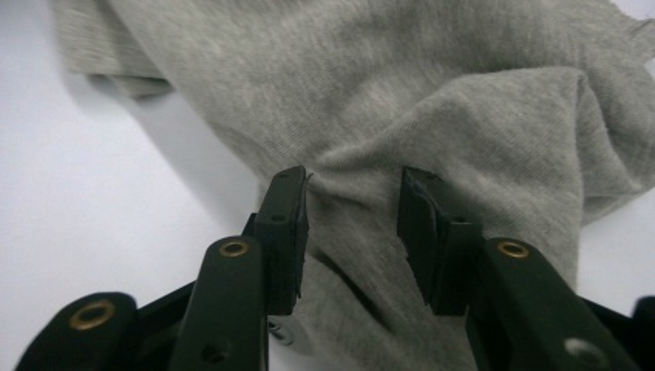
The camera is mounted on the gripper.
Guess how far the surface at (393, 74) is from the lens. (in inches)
4.8 inches.
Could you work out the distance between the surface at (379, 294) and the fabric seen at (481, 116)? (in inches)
2.3 inches.
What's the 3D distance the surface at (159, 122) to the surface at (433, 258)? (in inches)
5.2 inches.
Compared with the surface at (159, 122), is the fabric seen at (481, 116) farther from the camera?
No.
